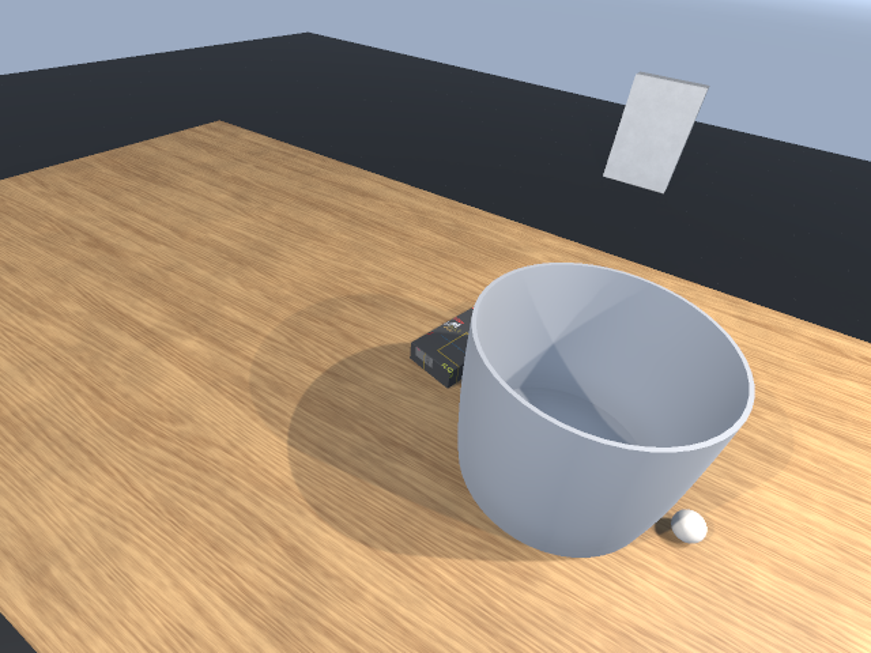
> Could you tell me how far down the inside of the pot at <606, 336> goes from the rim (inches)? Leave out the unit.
6.3
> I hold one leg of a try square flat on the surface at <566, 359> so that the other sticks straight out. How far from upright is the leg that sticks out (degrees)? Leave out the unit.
85
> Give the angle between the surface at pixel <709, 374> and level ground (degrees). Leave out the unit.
89
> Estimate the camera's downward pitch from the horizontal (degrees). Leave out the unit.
40
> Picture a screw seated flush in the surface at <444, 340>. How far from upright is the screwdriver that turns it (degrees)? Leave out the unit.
0
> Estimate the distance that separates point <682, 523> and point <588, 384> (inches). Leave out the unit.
6.4
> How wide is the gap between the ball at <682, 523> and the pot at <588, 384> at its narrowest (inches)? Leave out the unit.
0.5
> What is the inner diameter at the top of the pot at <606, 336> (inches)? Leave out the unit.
8.0
